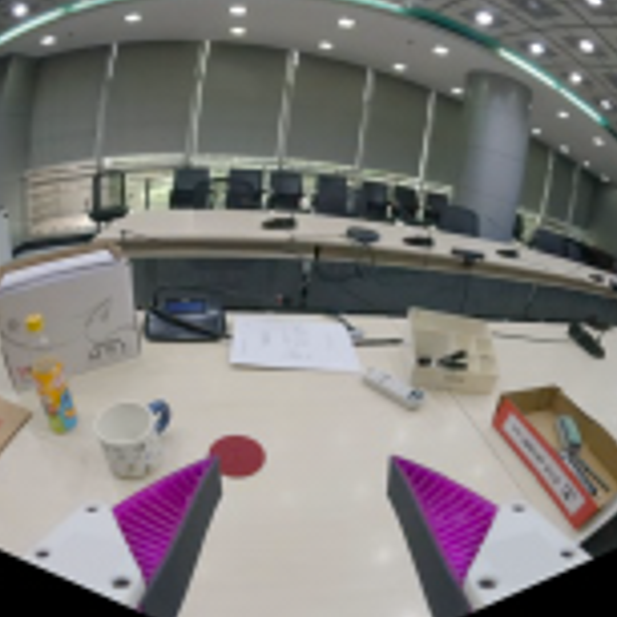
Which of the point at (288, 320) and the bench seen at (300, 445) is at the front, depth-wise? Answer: the bench seen at (300, 445)
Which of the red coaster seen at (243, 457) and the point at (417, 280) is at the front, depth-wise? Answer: the red coaster seen at (243, 457)
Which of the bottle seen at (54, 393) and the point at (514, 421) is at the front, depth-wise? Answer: the bottle seen at (54, 393)
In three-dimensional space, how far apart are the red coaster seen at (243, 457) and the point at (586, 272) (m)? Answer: about 3.958 m
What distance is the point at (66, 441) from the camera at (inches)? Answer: about 18.2 in
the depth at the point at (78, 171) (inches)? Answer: about 157.6 in
